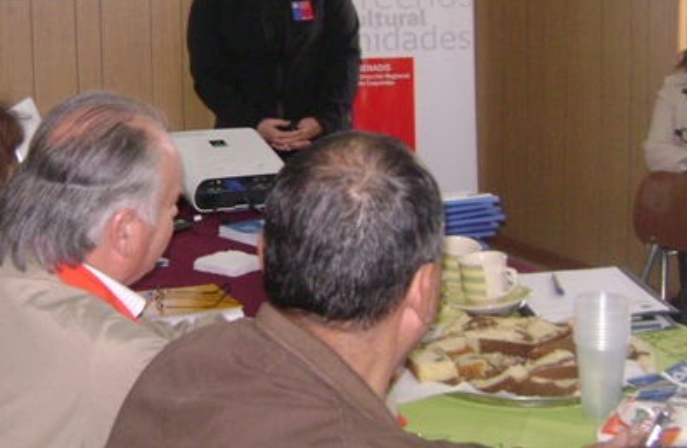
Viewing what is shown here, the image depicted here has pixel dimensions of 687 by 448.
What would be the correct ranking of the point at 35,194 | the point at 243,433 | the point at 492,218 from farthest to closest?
1. the point at 492,218
2. the point at 35,194
3. the point at 243,433

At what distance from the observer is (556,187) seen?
579cm

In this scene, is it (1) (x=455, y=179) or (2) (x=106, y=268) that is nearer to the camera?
(2) (x=106, y=268)

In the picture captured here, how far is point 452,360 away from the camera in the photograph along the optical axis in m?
2.02

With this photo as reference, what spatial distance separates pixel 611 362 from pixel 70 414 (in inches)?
31.2

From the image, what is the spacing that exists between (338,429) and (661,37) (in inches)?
162

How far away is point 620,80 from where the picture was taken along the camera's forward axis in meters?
5.26

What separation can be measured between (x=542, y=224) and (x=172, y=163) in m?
4.32

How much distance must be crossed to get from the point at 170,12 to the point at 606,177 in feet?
6.62

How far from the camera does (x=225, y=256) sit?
275 cm

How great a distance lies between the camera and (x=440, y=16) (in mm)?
5373

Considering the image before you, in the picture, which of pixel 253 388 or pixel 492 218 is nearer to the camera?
pixel 253 388

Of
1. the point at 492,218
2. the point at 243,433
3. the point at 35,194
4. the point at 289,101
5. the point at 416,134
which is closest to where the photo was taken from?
the point at 243,433

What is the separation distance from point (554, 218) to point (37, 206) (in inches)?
172

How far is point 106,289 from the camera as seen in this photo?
5.70 feet

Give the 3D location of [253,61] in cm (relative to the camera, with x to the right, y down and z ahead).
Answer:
(-32, -58, 443)

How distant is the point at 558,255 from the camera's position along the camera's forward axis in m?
5.86

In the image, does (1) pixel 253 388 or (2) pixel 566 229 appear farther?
(2) pixel 566 229

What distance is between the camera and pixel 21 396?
1.54 m

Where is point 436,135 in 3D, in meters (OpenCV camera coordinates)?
(0.41, -0.39, 5.48)

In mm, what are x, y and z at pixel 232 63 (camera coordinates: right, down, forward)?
(-400, -582, 4458)

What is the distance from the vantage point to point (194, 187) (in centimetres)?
321

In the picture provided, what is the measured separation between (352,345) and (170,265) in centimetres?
148
